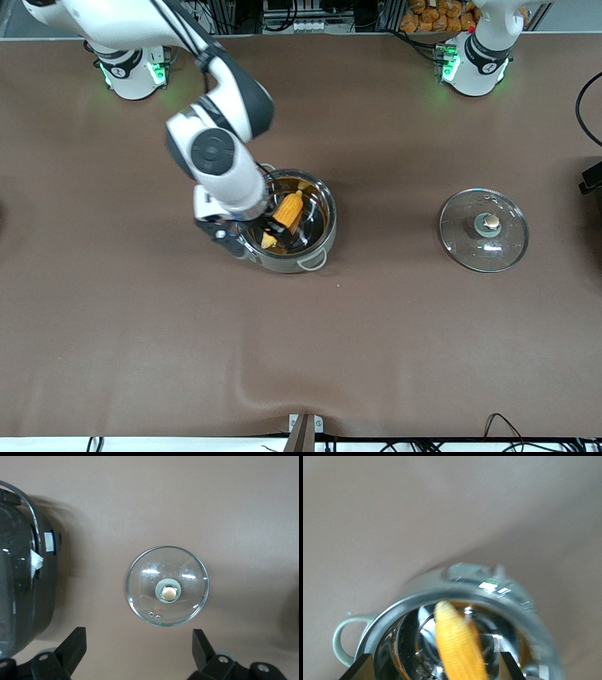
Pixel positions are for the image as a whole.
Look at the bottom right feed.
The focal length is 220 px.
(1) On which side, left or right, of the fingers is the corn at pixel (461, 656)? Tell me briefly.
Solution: With the gripper as reference, the corn at pixel (461, 656) sits to the right.
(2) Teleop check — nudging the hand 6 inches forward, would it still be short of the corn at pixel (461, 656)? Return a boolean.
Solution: false
